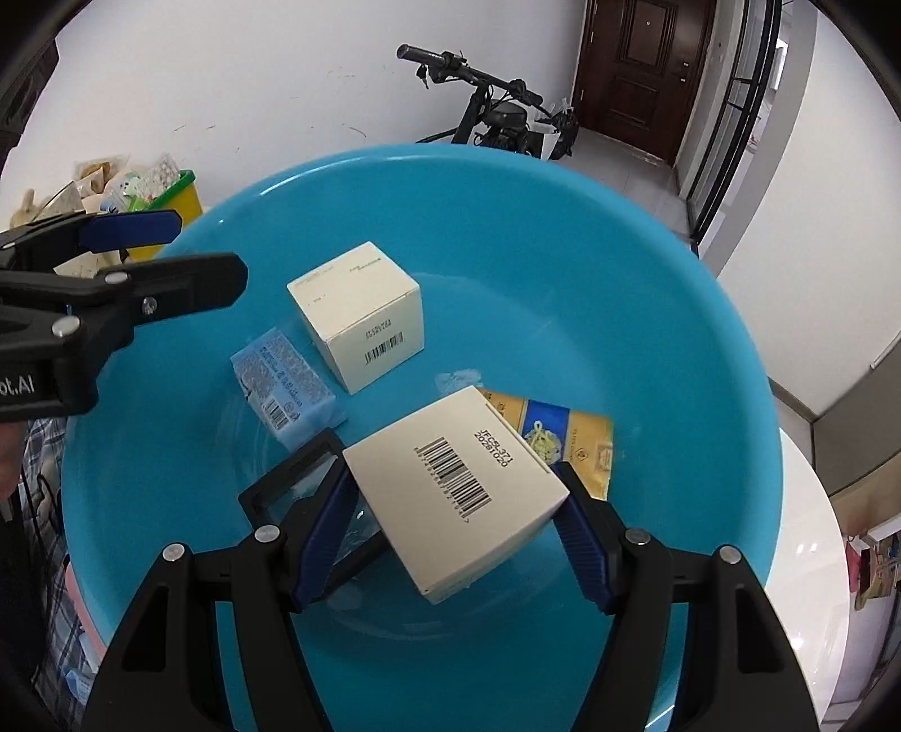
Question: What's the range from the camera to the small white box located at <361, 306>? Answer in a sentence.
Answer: The distance between the lens and the small white box located at <361, 306> is 0.174 metres.

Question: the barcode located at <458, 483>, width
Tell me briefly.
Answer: In reality, the barcode located at <458, 483> is 0.010 metres wide.

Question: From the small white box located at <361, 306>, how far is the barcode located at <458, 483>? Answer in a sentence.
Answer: The distance from the small white box located at <361, 306> to the barcode located at <458, 483> is 0.114 metres.

